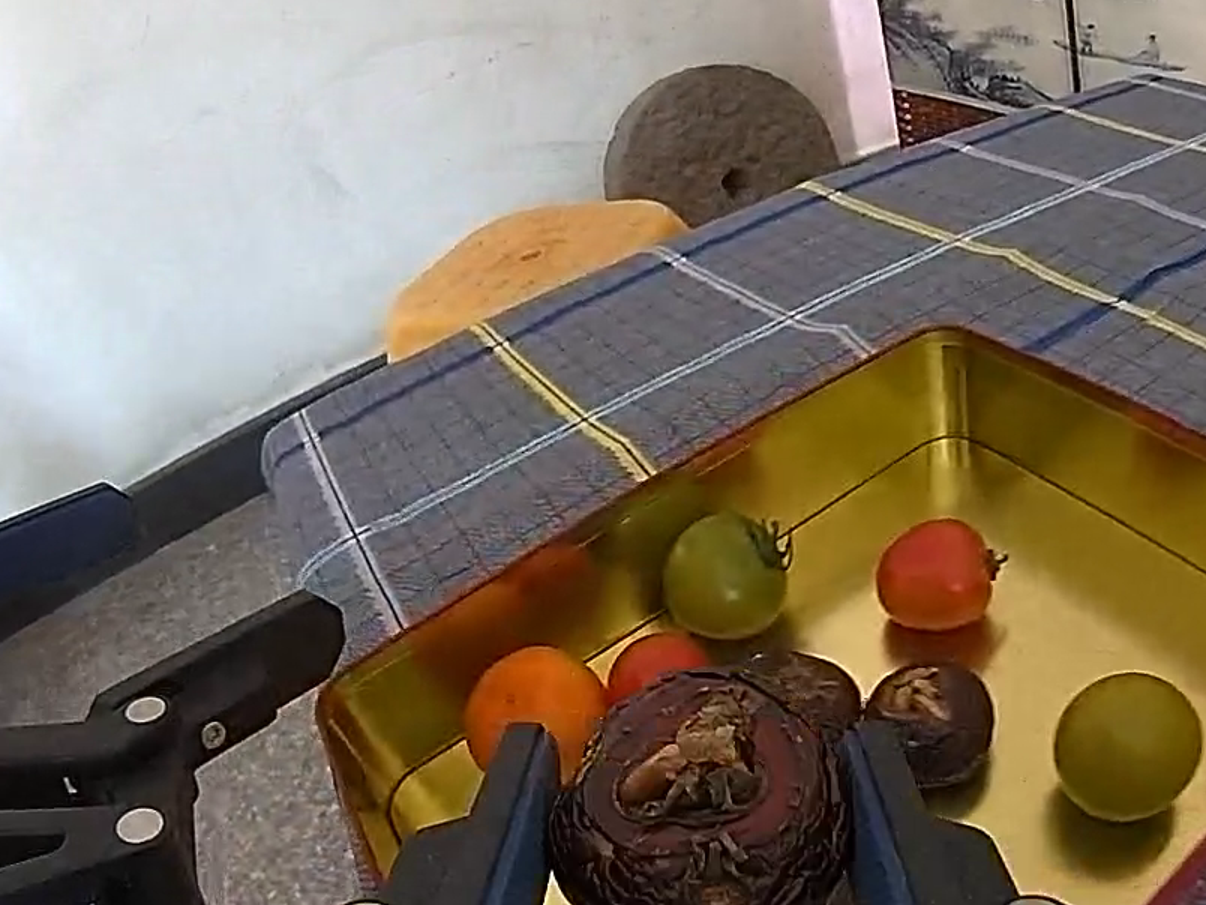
Q1. If a background remover erased everything farther away than the nearer of the brown fruit located at (698, 838) and the green tomato located at (722, 580), would the brown fruit located at (698, 838) be erased?
A1. no

Q2. If you spun the picture half a turn, which of the green tomato located at (722, 580) or the brown fruit located at (698, 838) would sit lower in the frame?
A2. the green tomato

Q3. If pixel size alone were used to judge real size, would that method underestimate or overestimate the brown fruit located at (698, 838) relative to the green tomato located at (722, 580)?
A3. overestimate

